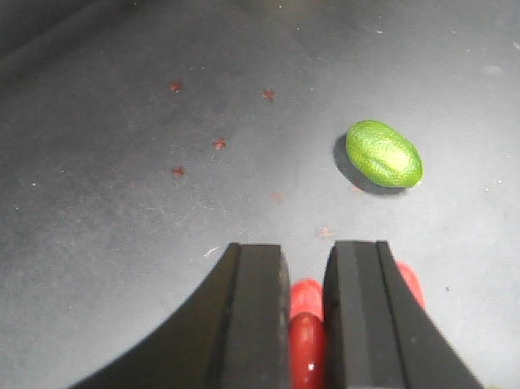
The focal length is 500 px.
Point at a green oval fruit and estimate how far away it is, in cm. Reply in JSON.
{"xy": [378, 151], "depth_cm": 46.4}
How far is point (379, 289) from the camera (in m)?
0.096
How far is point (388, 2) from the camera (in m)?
0.574
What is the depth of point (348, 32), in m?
0.556
